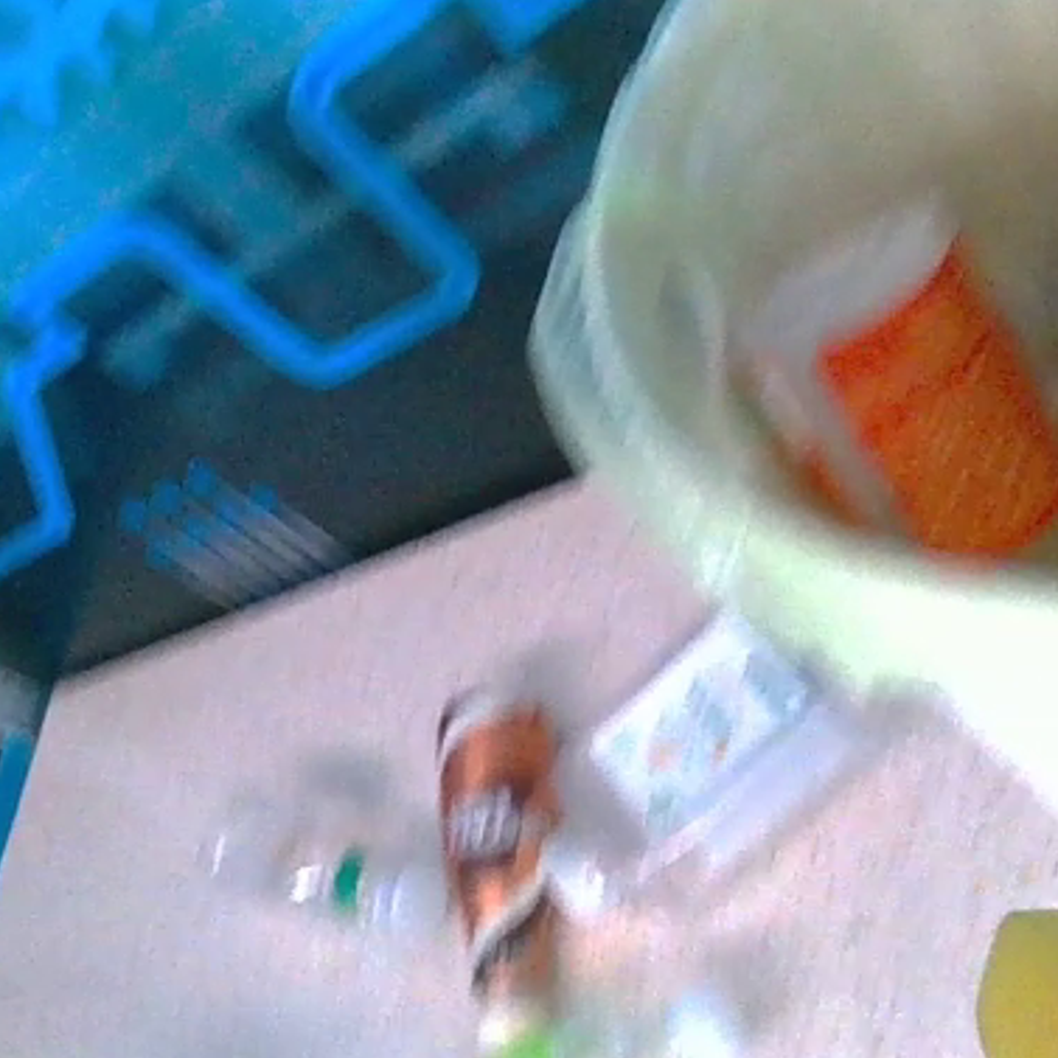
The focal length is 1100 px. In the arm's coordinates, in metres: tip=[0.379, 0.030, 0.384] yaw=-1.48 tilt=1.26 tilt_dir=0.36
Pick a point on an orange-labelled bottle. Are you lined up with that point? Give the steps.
Orange-labelled bottle: pixel (933, 391)
Spot straight below the gripper: right of the picture
Error right in the picture: about 0.043 m (as if seen from straight overhead; perspective puts the point's pixel left of the landing spot)
Error up in the picture: about 0.164 m
Picture right, in the arm's axes = (cos(yaw), sin(yaw)) = (cos(-1.48), sin(-1.48)) = (0.091, -0.996)
Picture up, in the arm's axes = (-sin(yaw), cos(yaw)) = (0.996, 0.091)
Move = error right * picture right + error up * picture up = 0.043 * (0.091, -0.996) + 0.164 * (0.996, 0.091) = (0.167, -0.028) m
Target = tip + move = (0.379, 0.030) + (0.167, -0.028) = (0.546, 0.002) m
Length of the move = sqrt(0.167^2 + (-0.028)^2) = 0.169 m
Lined up (within 0.02 m)? 0.169 >= 0.02, so no
